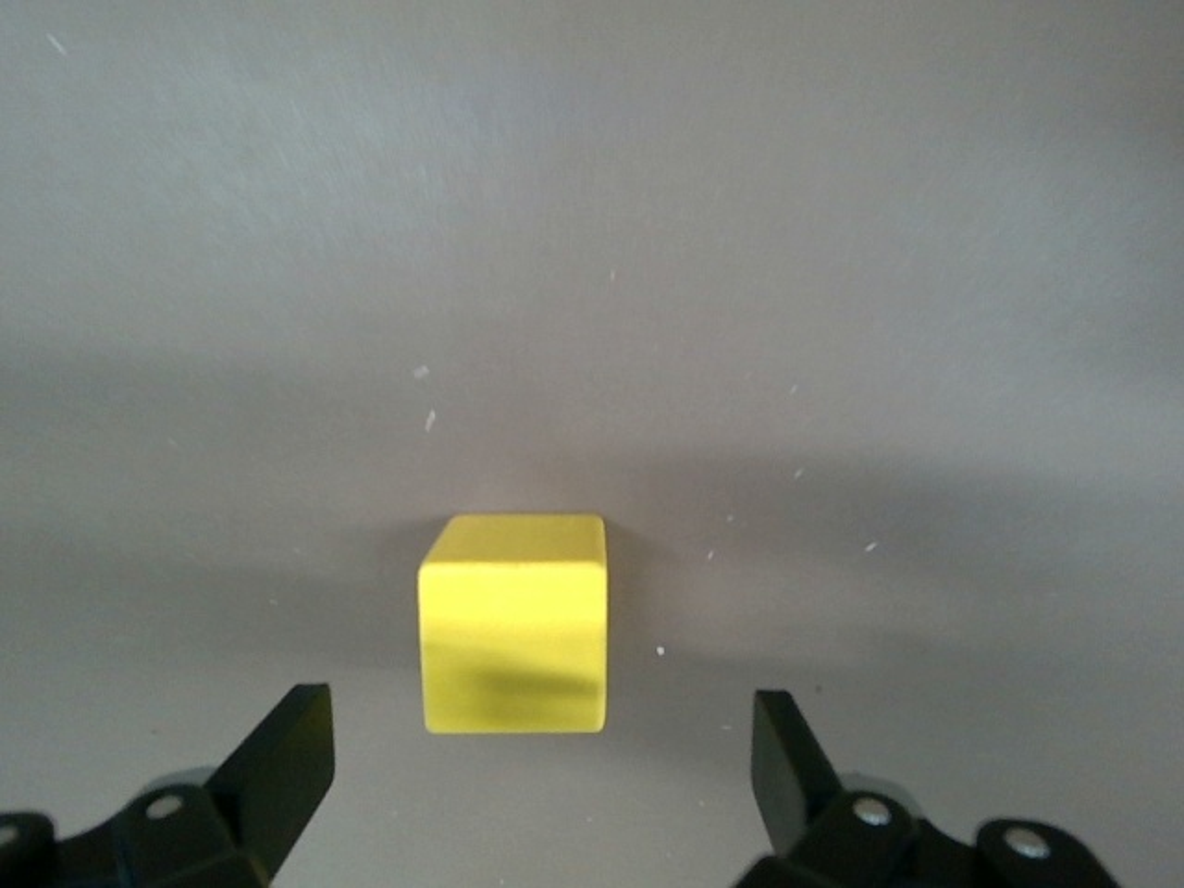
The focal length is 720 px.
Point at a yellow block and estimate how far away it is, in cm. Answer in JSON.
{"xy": [511, 583], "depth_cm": 18.1}
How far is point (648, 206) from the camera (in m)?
0.214
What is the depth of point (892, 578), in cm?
23.3
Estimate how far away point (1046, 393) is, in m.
0.221
